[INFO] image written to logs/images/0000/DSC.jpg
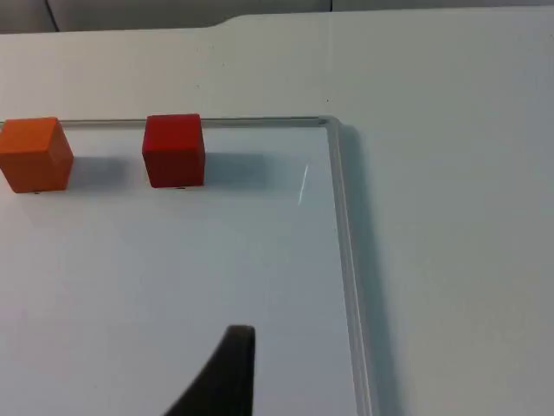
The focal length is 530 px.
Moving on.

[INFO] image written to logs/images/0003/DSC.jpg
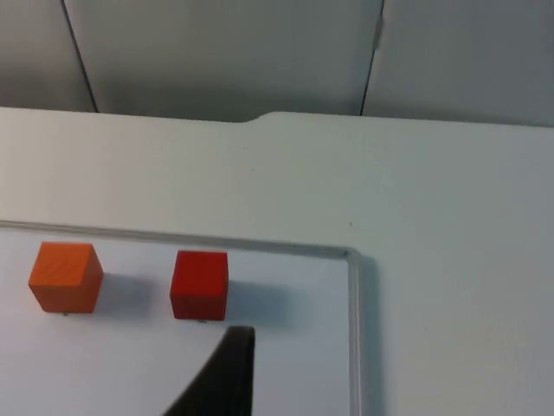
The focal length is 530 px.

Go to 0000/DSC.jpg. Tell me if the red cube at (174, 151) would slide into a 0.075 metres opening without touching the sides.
Yes.
